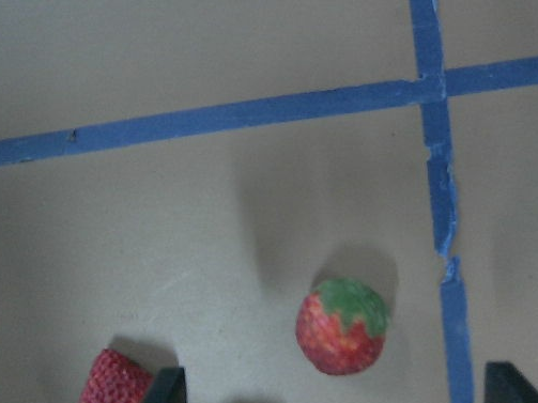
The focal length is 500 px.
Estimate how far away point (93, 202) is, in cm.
19.5
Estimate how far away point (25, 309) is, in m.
0.203
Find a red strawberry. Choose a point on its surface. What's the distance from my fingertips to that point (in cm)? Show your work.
Where the fingertips would meet: at (332, 377), depth ~ 16.0 cm
Red strawberry: at (341, 324), depth ~ 17.4 cm
Forward = object depth - fingertip depth = 17.4 - 16.0 = 1.4 cm
Right of the fingertips ~ 0.4 cm
Down from the fingertips ~ -1.4 cm
Total distance = sqrt(forward**2 + right**2 + down**2) = sqrt(1.4**2 + 0.4**2 + (-1.4)**2) = 2.0 cm
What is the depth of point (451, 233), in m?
0.186
